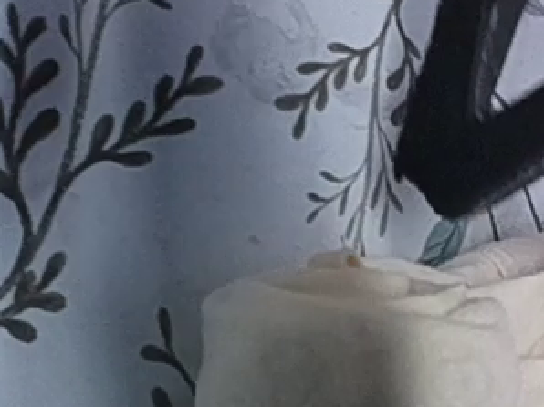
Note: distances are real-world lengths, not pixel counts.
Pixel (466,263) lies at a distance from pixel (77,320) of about 3.0 inches.
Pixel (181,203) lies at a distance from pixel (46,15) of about 1.4 inches.
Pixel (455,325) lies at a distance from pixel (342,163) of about 2.0 inches.
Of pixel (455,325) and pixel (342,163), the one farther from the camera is pixel (342,163).
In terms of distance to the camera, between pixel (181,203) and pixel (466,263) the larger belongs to pixel (466,263).
